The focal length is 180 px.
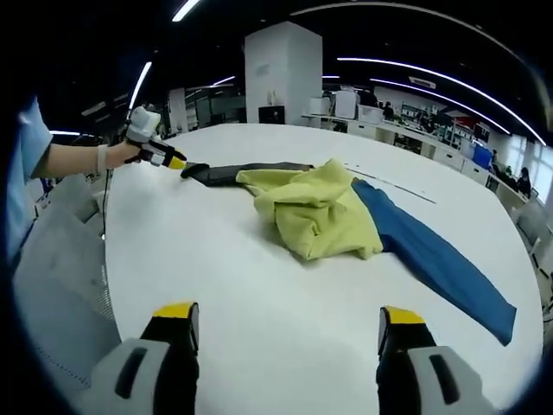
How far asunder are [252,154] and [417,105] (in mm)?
6201

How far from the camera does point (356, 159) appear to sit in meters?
0.52

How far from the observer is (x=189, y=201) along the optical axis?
32.5cm

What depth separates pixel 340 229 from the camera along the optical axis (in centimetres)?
22.7

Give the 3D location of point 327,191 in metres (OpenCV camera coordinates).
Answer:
(0.056, -0.039, 0.235)

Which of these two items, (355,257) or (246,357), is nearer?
(246,357)

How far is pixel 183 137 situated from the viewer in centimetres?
111.2

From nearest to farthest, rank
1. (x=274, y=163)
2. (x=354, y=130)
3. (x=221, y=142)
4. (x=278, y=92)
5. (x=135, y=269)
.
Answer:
(x=135, y=269) → (x=274, y=163) → (x=221, y=142) → (x=354, y=130) → (x=278, y=92)

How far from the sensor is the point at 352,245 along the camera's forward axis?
0.679 feet

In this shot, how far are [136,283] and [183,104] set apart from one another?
641.6 cm

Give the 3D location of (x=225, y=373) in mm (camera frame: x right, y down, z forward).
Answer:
(-51, 128, 108)

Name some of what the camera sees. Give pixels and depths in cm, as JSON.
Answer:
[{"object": "garment", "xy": [320, 216], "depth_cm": 22.6}, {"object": "white table", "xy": [259, 346], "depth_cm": 12.9}]

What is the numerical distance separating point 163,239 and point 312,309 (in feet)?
0.79

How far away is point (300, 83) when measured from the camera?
2.30 meters

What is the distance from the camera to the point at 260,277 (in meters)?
0.19

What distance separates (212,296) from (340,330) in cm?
13.0

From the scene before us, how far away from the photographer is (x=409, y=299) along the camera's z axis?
151 millimetres

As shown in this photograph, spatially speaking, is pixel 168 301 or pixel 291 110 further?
pixel 291 110
